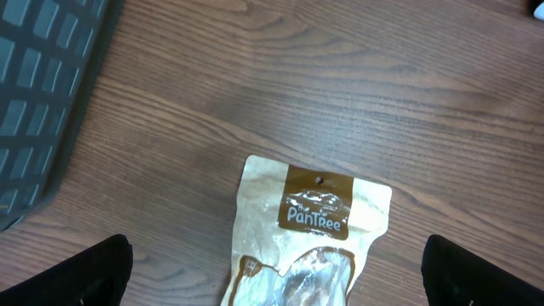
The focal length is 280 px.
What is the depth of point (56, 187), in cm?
28.0
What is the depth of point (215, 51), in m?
0.285
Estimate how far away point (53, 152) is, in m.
0.247
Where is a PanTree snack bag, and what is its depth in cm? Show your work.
Location: (312, 213)
Edge pixels: (234, 230), (367, 249)
Span in pixels = √((367 - 234)² + (249 - 230)²) = 134 px
True span ≈ 13.7 cm
Depth = focal length · true span / span in pixels = 280 · 13.7 / 134 = 28.6 cm
